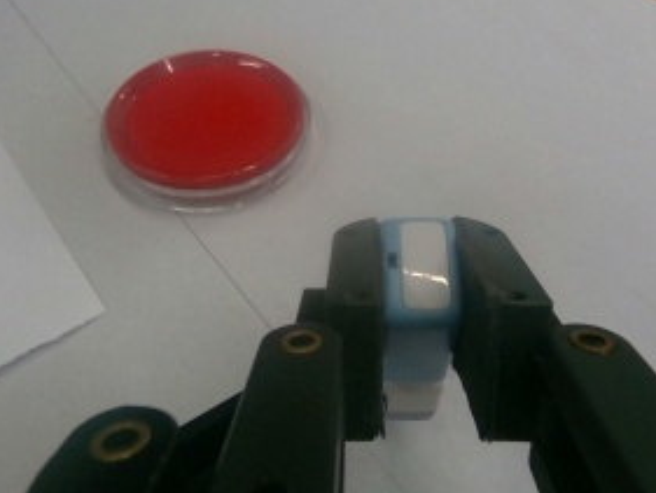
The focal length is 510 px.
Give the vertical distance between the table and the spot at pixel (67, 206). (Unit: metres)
0.000 m
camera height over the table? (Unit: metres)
0.155 m
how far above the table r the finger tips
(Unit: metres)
0.060 m
